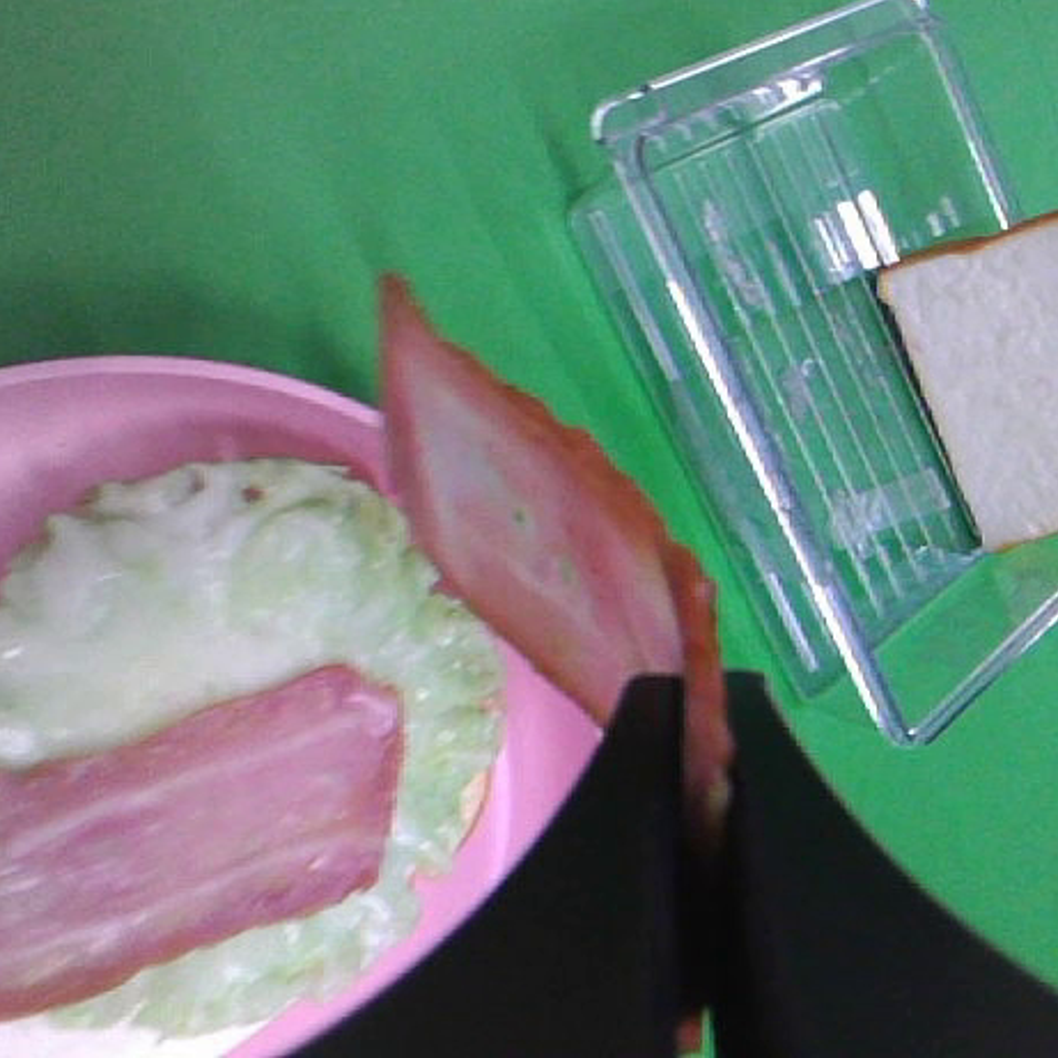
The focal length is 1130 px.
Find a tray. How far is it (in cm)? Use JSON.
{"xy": [815, 152], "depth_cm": 38.6}
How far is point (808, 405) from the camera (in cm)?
37.2
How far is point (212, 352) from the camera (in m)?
0.273
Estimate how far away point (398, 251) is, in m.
0.301
